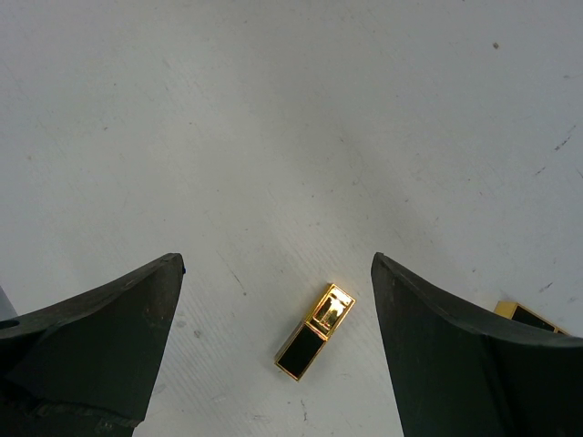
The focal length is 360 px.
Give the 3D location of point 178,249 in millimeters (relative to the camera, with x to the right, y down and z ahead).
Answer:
(-92, 21, 291)

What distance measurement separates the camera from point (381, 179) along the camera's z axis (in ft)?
1.018

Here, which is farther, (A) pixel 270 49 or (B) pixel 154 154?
(A) pixel 270 49

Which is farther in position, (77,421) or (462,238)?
(462,238)

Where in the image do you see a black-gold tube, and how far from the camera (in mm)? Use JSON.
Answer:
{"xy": [314, 342], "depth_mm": 264}

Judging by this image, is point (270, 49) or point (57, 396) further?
point (270, 49)

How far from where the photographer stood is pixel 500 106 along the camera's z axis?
1.077 feet

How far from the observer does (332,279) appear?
295 millimetres

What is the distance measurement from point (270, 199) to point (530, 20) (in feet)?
1.020

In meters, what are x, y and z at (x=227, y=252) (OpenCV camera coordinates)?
(-0.053, 0.024, 0.293)

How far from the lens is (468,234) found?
30.7 cm

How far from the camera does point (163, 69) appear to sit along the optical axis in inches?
12.39

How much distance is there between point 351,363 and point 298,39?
28.8cm

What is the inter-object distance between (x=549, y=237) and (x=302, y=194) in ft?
0.726

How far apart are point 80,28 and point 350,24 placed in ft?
0.805

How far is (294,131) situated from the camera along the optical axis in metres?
0.313

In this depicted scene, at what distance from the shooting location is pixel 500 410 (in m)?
0.063

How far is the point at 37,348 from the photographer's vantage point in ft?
0.216
